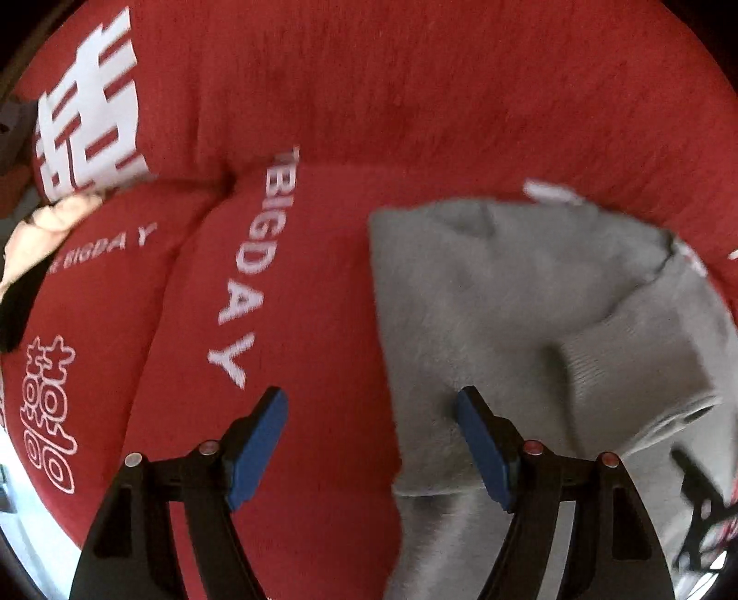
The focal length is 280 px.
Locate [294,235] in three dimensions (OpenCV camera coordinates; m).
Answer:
(-0.056, -0.058, 0.198)

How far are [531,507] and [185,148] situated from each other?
0.341 m

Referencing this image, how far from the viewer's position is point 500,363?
12.8 cm

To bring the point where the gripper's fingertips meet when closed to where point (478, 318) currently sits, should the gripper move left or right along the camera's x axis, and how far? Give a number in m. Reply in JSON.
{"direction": "right", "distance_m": 0.055}

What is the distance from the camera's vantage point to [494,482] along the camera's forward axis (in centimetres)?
6.8

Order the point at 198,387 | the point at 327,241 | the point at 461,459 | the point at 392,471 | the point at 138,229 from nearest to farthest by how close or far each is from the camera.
the point at 461,459 < the point at 392,471 < the point at 198,387 < the point at 327,241 < the point at 138,229

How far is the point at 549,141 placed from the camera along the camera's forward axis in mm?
150

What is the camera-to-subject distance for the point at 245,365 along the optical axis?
15.4 cm

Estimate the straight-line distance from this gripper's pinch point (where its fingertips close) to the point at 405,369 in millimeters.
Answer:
19

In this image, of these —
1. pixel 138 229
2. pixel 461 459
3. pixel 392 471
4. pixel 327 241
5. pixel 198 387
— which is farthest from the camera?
pixel 138 229

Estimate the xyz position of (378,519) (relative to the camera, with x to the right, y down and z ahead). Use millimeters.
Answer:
(4, 100, 112)

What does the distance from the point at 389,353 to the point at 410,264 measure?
0.166 ft

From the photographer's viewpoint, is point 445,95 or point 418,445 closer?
point 418,445

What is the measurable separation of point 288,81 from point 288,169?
8.7cm

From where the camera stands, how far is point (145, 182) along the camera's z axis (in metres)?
0.243

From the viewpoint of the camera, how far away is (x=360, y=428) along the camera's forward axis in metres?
0.134

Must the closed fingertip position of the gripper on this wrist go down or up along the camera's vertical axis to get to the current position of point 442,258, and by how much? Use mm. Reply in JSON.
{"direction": "up", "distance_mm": 67}

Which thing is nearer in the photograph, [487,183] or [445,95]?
[445,95]

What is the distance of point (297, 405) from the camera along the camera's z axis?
0.465ft

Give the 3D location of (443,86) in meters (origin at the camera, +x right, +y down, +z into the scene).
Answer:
(0.046, -0.147, 0.137)

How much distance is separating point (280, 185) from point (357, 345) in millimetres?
166

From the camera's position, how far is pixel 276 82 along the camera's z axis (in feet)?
0.485

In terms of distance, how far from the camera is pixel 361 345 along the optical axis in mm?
154

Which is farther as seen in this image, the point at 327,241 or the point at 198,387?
the point at 327,241

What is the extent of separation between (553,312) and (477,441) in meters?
0.106

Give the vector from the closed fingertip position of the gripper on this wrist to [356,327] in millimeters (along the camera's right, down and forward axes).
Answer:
(-8, -28, 29)

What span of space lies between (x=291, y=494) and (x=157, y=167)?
33.2 cm
